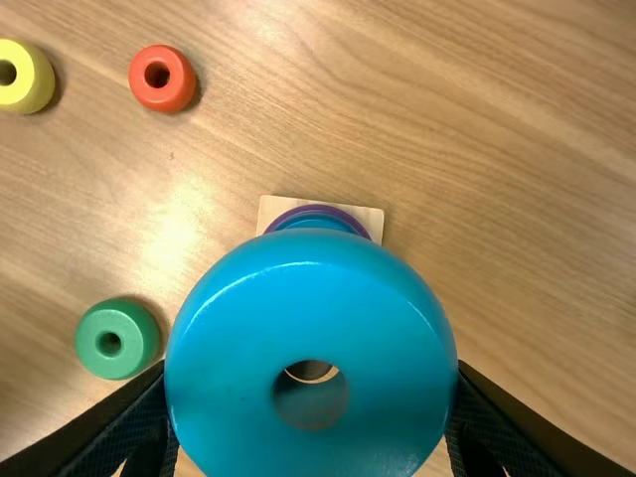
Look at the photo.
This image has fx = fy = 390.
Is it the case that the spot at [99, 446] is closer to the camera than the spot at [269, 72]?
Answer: Yes
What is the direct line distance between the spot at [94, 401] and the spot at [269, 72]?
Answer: Roughly 28.0 cm
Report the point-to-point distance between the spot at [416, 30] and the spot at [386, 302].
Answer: Roughly 25.3 cm
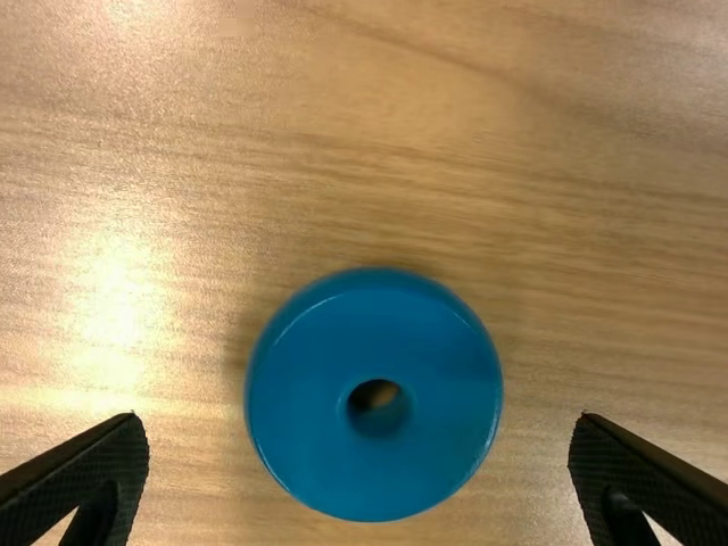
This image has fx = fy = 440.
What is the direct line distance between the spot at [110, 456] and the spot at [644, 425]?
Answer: Roughly 14.7 cm
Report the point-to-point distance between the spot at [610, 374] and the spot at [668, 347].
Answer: Roughly 1.9 cm
